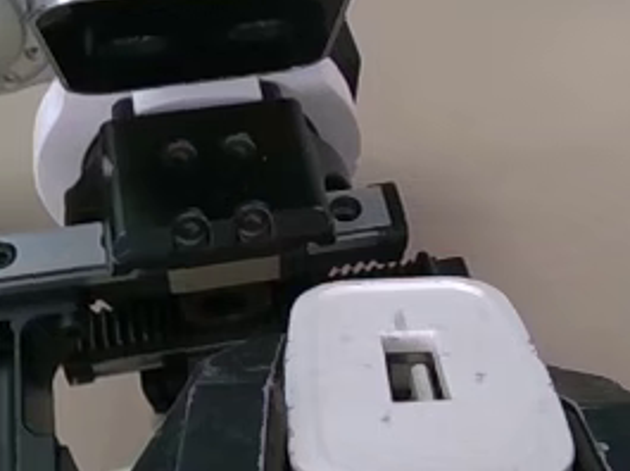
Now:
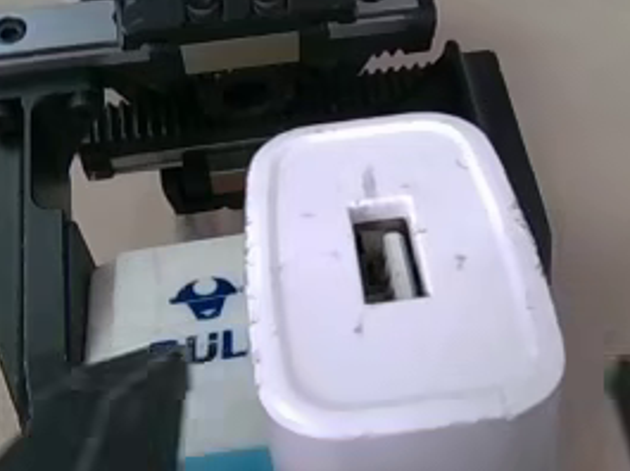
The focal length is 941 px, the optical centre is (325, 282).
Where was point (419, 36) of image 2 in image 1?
[392, 250]
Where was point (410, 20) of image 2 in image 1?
[383, 236]
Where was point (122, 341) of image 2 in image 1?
out of view
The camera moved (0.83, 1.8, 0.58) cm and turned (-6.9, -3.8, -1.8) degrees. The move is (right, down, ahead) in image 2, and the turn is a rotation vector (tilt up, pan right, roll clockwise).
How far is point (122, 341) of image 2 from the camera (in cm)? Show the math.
In image 1: out of view, so can't triangulate
Estimated depth ≈ 13.5 cm
